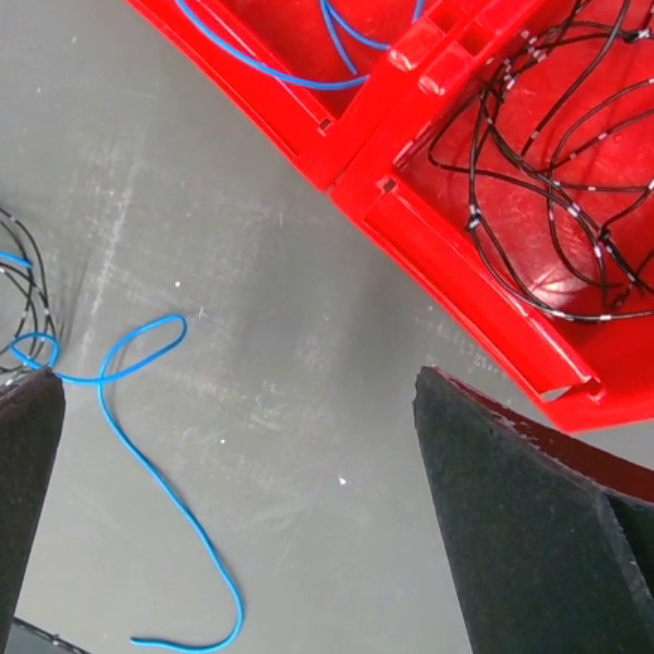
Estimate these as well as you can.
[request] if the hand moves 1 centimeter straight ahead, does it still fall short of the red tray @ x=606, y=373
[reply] Yes
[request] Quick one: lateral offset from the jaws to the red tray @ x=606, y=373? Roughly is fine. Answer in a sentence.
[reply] To line the gripper up with the red tray @ x=606, y=373, it needs to move 12 centimeters right.
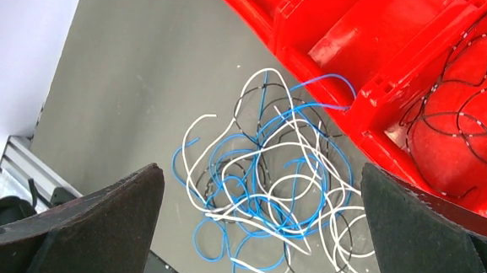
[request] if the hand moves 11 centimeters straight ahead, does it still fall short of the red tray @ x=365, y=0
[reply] Yes
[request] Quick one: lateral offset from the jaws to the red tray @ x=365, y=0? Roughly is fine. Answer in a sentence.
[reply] To line the gripper up with the red tray @ x=365, y=0, it needs to move 11 centimeters right.
